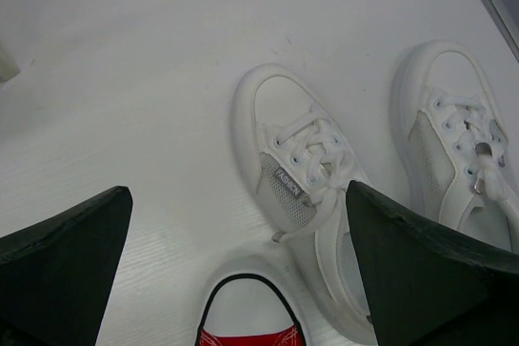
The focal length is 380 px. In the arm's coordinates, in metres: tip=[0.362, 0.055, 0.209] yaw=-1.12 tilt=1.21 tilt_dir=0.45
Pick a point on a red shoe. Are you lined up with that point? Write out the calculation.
Red shoe: at (251, 330)
Spot straight below the gripper: (250, 239)
Error right in the image ≈ 0.001 m
Error up in the image ≈ -0.066 m
Image right, in the arm's axes = (cos(yaw), sin(yaw)) = (cos(-1.12), sin(-1.12)) = (0.436, -0.900)
Image up, in the arm's axes = (-sin(yaw), cos(yaw)) = (0.900, 0.436)
Move = error right · image right + error up · image up = 0.001 · (0.436, -0.900) + (-0.066) · (0.900, 0.436) = (-0.059, -0.030) m
Target = tip + move = (0.362, 0.055) + (-0.059, -0.030) = (0.303, 0.025) m
Length of the move = √((-0.059)² + (-0.030)²) = 0.066 m
Lined up (within 0.02 m)? 0.066 ≥ 0.02, so no
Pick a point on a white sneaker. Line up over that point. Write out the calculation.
White sneaker: at (449, 130)
Spot straight below the gripper: (250, 239)
Error right in the image ≈ 0.153 m
Error up in the image ≈ 0.073 m
Image right, in the arm's axes = (cos(yaw), sin(yaw)) = (cos(-1.12), sin(-1.12)) = (0.436, -0.900)
Image up, in the arm's axes = (-sin(yaw), cos(yaw)) = (0.900, 0.436)
Move = error right · image right + error up · image up = 0.153 · (0.436, -0.900) + 0.073 · (0.900, 0.436) = (0.132, -0.106) m
Target = tip + move = (0.362, 0.055) + (0.132, -0.106) = (0.494, -0.051) m
Length of the move = √(0.132² + (-0.106)²) = 0.169 m
Lined up already (within 0.02 m)? 0.169 ≥ 0.02, so no
